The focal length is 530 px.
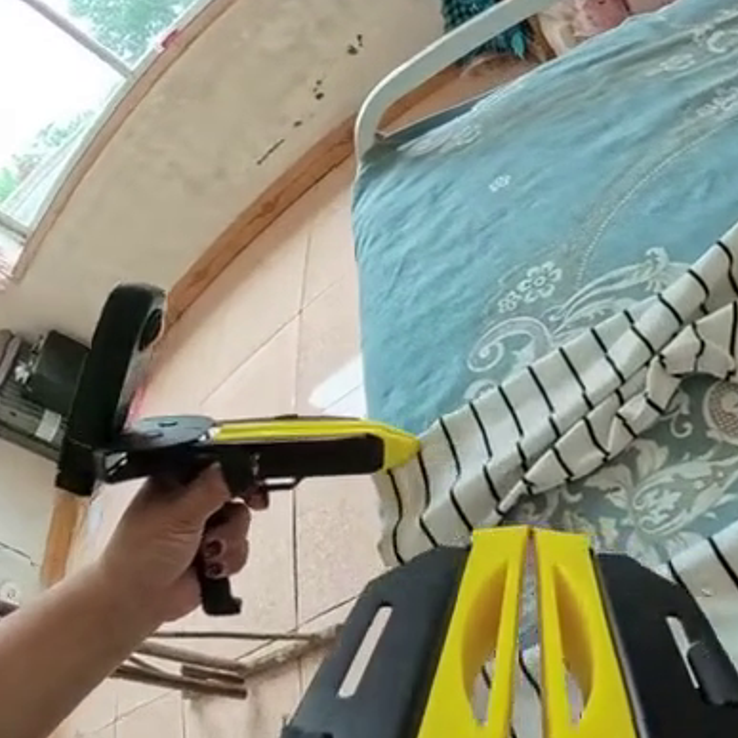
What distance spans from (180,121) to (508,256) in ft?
7.903

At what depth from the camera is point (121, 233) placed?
2.693 m

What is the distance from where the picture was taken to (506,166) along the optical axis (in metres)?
0.523

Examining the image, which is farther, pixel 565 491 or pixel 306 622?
pixel 306 622

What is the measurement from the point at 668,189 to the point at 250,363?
5.813ft

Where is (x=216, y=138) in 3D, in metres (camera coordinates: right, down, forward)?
(-0.725, -1.072, 2.463)

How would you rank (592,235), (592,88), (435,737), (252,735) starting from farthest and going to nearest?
(252,735) → (592,88) → (592,235) → (435,737)

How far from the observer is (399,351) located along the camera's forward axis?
0.459 meters

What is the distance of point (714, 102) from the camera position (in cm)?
39.3

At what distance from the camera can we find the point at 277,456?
299 millimetres

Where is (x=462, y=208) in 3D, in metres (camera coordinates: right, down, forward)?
(0.083, -0.158, 0.526)

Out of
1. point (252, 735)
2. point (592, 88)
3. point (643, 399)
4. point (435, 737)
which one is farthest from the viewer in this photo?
point (252, 735)

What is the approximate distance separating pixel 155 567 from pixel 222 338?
84.40 inches

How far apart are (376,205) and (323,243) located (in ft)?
4.948

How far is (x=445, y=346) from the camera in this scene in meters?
0.424

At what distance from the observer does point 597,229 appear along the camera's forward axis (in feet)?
1.276

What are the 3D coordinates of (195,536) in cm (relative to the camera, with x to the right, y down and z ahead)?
(-10.2, 8.8, 29.7)

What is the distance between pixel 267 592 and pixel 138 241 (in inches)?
82.46

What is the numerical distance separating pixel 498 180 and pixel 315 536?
39.22 inches

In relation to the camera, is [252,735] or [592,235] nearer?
[592,235]

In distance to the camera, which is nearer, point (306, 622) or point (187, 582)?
point (187, 582)

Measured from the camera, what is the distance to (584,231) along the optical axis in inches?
15.59

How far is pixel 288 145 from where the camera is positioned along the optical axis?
2539mm
